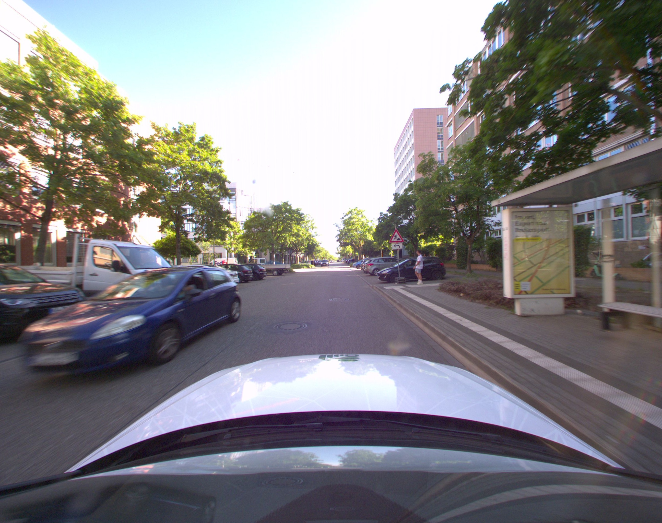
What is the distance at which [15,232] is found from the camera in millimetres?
14391

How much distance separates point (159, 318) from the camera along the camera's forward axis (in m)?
4.15

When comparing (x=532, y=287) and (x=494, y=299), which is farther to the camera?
(x=494, y=299)

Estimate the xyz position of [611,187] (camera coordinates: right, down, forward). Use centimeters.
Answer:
(473, -122, 424)

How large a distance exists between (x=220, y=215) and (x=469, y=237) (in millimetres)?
18730

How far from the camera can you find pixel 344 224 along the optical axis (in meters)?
52.1

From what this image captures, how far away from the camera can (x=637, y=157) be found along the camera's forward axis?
283 cm

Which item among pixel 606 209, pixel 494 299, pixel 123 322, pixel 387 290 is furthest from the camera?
pixel 387 290

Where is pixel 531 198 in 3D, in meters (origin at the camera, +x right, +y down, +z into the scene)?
(4.03, -1.25, 5.09)

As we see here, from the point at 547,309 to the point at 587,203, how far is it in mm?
18013

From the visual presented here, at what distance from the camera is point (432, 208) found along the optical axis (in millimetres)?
18784

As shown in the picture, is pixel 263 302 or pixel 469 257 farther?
pixel 469 257

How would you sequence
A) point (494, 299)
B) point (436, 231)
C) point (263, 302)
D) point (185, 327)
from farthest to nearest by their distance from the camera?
point (436, 231) > point (263, 302) > point (494, 299) > point (185, 327)

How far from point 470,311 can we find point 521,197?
267 centimetres

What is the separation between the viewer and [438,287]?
10.3 meters

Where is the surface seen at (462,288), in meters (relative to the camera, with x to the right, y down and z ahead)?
(4.25, 0.95, 8.28)

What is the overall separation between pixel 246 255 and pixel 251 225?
2067cm

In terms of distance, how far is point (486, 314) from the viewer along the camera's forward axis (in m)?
5.48

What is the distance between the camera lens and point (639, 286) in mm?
8350

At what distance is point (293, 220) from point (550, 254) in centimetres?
3033

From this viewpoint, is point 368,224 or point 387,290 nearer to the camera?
point 387,290

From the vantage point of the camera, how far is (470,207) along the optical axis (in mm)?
16834

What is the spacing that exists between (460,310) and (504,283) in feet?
3.79
